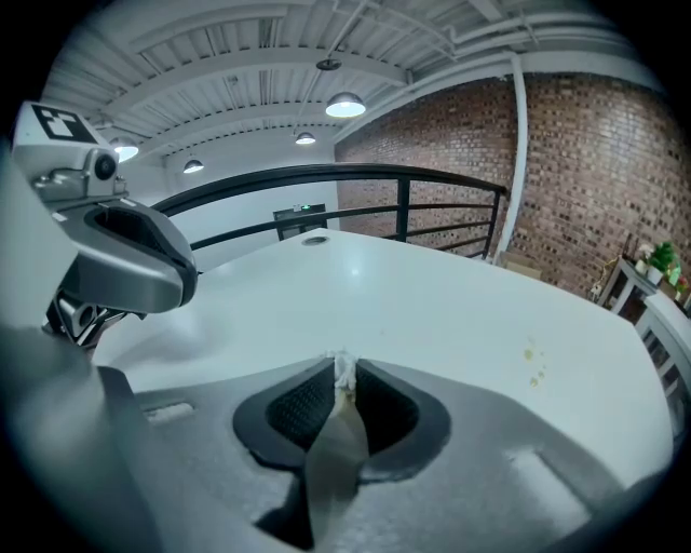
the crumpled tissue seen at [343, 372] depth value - 11 centimeters
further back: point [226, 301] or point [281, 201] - Point [281, 201]
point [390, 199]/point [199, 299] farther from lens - Point [390, 199]
